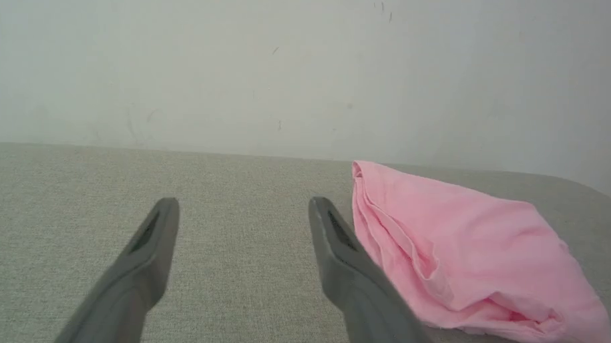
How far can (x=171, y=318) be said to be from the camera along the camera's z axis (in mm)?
196

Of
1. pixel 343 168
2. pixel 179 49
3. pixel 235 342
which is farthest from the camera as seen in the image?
pixel 179 49

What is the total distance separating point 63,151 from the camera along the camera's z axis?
36.7cm

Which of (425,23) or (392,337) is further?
(425,23)

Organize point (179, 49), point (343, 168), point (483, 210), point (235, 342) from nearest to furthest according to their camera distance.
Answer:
1. point (235, 342)
2. point (483, 210)
3. point (343, 168)
4. point (179, 49)

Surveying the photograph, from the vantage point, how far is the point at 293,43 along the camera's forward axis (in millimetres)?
553

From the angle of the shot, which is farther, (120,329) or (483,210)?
(483,210)

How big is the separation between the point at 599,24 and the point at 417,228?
686 millimetres

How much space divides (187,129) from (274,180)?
280 millimetres

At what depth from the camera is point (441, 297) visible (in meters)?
0.217

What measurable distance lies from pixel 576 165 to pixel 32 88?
1.163 m

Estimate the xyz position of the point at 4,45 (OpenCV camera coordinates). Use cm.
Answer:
(-46.5, -20.0, 44.1)

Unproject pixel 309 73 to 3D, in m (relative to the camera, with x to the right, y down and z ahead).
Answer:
(0.005, -0.171, 0.585)

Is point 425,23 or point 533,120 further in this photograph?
point 533,120

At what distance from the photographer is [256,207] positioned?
32.2 centimetres

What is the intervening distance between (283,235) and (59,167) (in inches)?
10.32

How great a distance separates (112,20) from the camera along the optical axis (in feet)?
1.530

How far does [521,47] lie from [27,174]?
2.656 feet

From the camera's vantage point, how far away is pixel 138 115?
0.547 m

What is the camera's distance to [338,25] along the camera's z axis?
0.557 metres

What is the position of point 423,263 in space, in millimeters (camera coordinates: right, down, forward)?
(83, 66, 243)

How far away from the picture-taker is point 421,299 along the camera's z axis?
0.730ft

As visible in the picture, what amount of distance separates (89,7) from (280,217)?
439 mm
